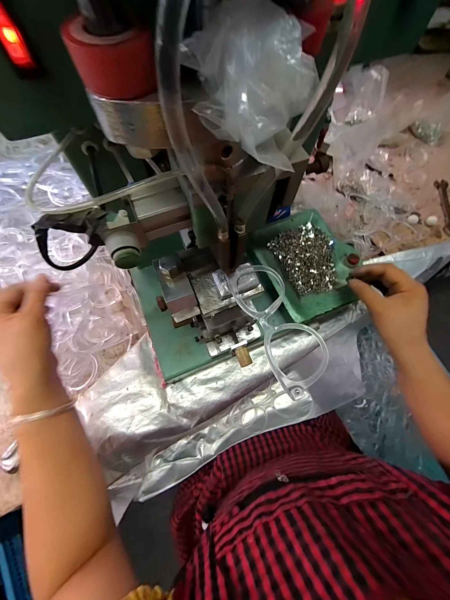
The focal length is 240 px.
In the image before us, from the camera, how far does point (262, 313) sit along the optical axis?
0.239m

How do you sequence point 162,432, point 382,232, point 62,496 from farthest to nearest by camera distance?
point 382,232 > point 162,432 > point 62,496

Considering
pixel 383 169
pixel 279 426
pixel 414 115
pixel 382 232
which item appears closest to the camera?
pixel 279 426

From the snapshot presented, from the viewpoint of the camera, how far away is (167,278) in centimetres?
26.2

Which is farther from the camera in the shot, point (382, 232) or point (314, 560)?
point (382, 232)

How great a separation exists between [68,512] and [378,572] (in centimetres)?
29.8

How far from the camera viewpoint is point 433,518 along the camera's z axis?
0.205 metres

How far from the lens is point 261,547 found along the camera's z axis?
8.25 inches

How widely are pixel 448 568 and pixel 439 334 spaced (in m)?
0.620

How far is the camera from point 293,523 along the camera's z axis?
0.211m

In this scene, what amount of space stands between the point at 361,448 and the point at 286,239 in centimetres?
99.6

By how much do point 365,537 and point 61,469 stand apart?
303 millimetres

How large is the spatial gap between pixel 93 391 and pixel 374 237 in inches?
26.68

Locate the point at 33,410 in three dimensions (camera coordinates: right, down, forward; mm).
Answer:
(-217, 124, 268)

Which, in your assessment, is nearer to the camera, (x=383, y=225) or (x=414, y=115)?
(x=383, y=225)

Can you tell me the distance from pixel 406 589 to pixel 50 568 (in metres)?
0.317

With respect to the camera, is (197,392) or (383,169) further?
(383,169)

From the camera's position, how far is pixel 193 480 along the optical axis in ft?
1.583

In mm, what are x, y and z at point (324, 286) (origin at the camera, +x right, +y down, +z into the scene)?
(177, -25, 424)

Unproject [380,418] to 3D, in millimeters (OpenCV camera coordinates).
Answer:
(622, 473, 949)

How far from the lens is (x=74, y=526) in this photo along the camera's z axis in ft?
0.858

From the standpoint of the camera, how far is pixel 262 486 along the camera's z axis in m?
0.275

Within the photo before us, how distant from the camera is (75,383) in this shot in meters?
0.411
